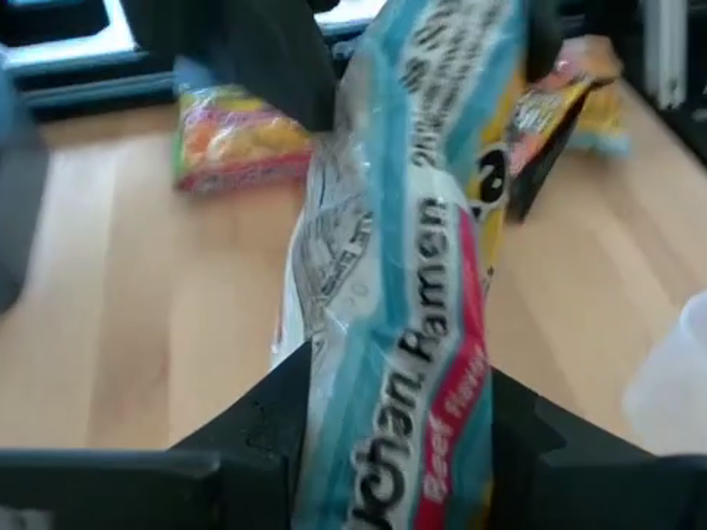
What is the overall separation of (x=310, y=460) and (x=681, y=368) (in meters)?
0.226

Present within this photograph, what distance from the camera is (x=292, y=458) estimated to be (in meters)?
0.063

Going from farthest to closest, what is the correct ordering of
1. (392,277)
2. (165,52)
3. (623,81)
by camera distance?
(623,81)
(165,52)
(392,277)

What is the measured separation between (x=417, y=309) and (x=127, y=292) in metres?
0.301

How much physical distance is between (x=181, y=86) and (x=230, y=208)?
0.136 m

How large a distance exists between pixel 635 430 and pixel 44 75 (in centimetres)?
55.7

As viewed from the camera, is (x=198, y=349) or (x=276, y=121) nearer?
(x=198, y=349)

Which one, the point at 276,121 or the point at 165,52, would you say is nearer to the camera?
the point at 165,52

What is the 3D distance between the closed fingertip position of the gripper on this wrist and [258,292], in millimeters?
226

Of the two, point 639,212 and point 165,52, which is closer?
point 165,52

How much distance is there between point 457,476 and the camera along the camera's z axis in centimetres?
6.9

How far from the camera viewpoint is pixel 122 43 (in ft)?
1.512

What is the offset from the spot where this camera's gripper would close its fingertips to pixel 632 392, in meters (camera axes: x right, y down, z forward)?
(0.154, 0.052, 0.167)

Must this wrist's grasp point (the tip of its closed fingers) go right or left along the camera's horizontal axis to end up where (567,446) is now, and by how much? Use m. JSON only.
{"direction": "right", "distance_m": 0.022}

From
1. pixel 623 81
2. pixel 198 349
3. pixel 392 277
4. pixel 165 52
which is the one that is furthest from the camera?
pixel 623 81

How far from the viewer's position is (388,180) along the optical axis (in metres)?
0.083

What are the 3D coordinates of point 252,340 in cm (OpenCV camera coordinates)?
(-6.5, 4.9, 30.3)

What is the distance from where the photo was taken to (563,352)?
300 millimetres

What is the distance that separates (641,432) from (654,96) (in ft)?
1.059

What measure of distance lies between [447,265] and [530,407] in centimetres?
2.5

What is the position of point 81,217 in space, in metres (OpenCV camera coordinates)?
(-0.215, -0.038, 0.364)

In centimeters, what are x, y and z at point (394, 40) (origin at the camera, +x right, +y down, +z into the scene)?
(0.8, -4.5, 9.6)

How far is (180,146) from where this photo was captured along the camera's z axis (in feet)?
1.225

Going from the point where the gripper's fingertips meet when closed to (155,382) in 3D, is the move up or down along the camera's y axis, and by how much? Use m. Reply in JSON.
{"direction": "down", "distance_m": 0.052}

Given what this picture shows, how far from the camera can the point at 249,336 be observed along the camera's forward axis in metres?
0.305

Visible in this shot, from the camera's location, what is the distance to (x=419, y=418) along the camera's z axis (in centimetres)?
6.9

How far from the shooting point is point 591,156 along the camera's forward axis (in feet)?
1.321
